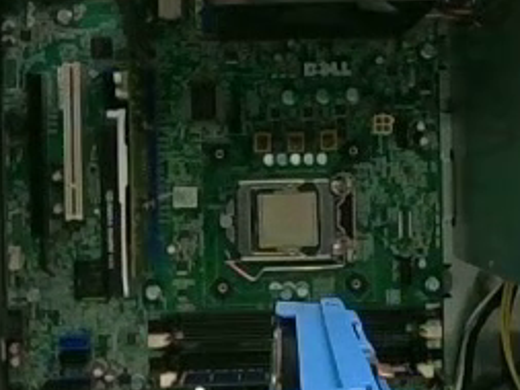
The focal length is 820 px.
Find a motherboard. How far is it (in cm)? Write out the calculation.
Position in the image: (198, 177)
Edge pixels: (4, 209), (440, 200)
Apparent size = √((440 - 4)² + (209 - 200)²) = 436 px
Actual size ≈ 24.3 cm
Depth = focal length × actual size / apparent size = 820 × 24.3 / 436 = 45.7 cm
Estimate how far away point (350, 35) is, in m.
0.400
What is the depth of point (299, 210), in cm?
45.2
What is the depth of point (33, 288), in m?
0.449
